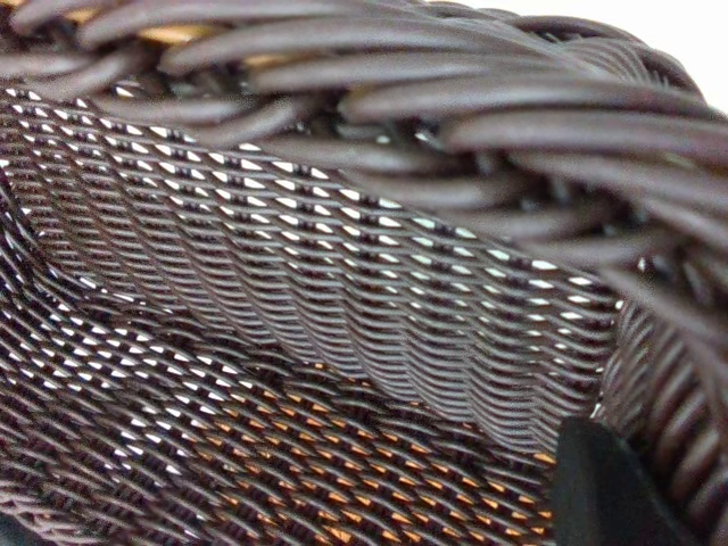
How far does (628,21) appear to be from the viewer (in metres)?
0.323

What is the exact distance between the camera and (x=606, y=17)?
33.0 cm

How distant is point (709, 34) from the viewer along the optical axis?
298 mm
